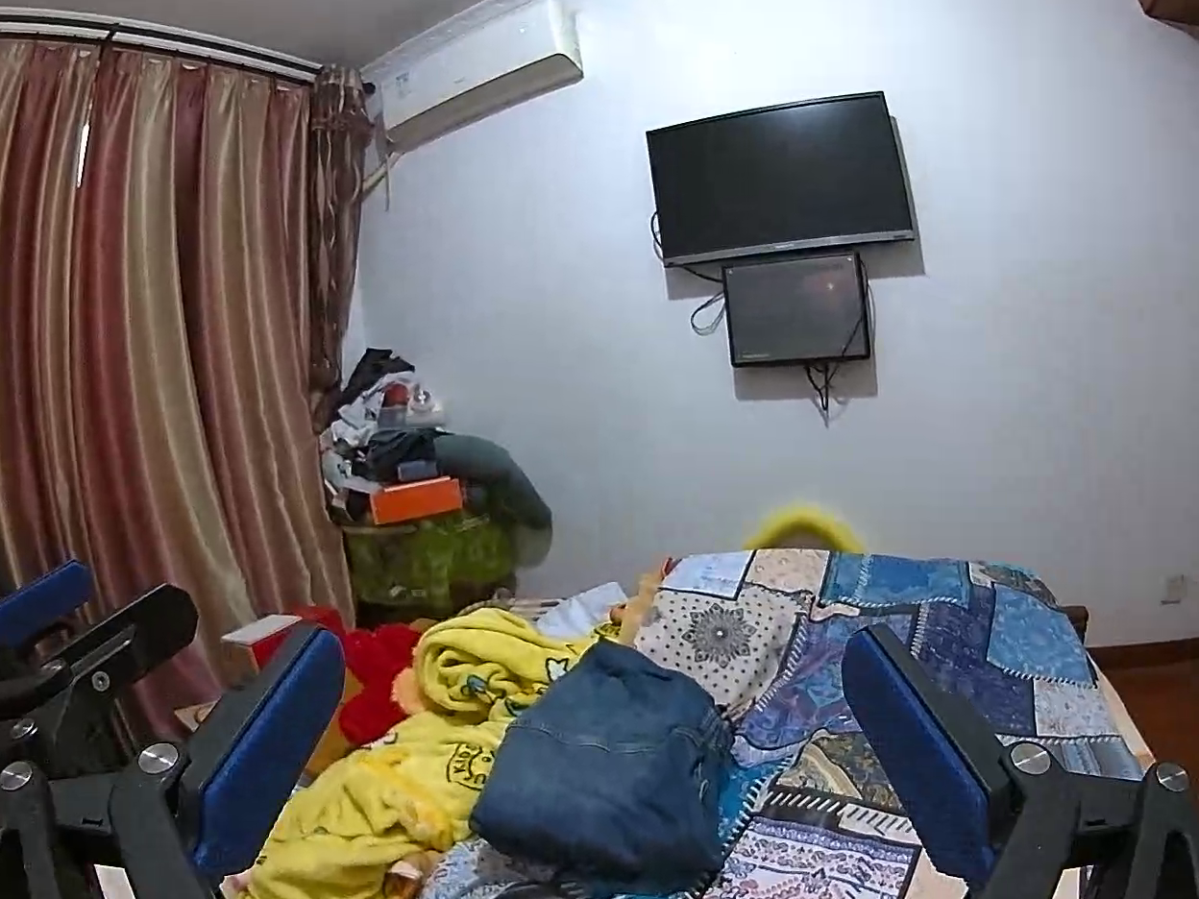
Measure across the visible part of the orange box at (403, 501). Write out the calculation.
Real size ~ 27.1 cm
Edges: (371, 507), (461, 493)
Size in the image = sqrt((461 - 371)**2 + (507 - 493)**2) = 91 px
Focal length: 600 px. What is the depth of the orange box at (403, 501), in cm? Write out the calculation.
Distance from the camera = focal length * real size / size in the image = 600 * 27.1 / 91 = 178.7 cm
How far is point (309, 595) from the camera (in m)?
1.78
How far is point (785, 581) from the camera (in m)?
0.91
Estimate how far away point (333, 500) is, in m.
1.83
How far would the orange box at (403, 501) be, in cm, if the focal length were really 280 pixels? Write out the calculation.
Distance from the camera = focal length * real size / size in the image = 280 * 27.1 / 91 = 83.4 cm
